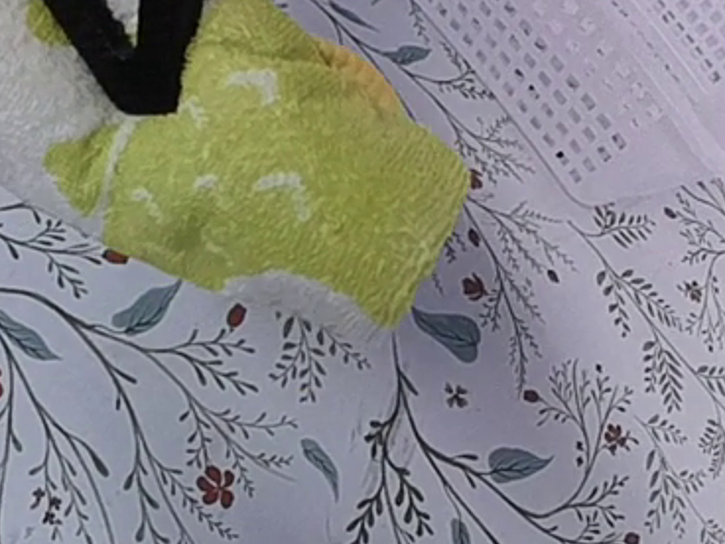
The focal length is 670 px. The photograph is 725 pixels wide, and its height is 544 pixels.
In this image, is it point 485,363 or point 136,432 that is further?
point 485,363

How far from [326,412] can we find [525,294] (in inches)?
4.40

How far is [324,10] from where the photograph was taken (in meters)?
0.320

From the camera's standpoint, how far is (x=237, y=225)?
5.10 inches

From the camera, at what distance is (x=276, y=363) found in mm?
240

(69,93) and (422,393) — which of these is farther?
(422,393)

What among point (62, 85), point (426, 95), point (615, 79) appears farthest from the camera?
point (426, 95)

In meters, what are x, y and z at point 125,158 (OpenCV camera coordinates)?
(-0.050, -0.025, 0.135)

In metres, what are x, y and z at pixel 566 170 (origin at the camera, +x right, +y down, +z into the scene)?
(0.099, -0.050, 0.315)

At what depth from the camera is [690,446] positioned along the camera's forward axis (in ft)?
1.009

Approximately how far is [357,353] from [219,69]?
0.484 ft

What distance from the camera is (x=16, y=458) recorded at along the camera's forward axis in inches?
7.55

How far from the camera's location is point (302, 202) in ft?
0.412

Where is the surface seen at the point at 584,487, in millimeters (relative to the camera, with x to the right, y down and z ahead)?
(99, 91, 272)

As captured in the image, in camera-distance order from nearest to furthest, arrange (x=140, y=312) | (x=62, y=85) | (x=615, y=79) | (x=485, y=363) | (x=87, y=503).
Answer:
1. (x=62, y=85)
2. (x=87, y=503)
3. (x=140, y=312)
4. (x=615, y=79)
5. (x=485, y=363)

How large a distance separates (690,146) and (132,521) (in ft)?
0.780

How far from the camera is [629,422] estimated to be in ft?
0.970

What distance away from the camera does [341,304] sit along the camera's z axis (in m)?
0.130

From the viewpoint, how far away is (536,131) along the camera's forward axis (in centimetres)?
31.7

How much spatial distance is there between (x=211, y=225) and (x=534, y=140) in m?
0.230

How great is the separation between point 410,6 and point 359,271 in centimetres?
26.4

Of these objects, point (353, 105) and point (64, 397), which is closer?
point (353, 105)

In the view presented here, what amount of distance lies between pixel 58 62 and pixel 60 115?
0.012 m
